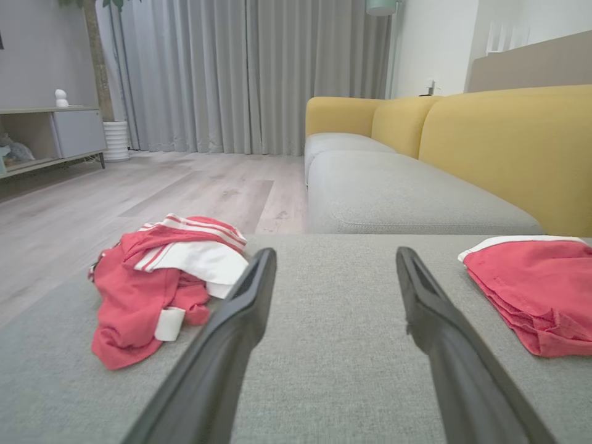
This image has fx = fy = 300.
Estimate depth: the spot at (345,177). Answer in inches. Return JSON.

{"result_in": 38.8}

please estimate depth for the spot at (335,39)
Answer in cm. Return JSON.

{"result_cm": 336.0}

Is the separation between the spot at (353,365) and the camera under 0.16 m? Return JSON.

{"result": false}

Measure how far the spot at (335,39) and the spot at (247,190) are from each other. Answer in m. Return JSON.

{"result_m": 2.296}

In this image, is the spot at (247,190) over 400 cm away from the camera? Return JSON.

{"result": false}

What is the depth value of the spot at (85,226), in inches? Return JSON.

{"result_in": 61.7}

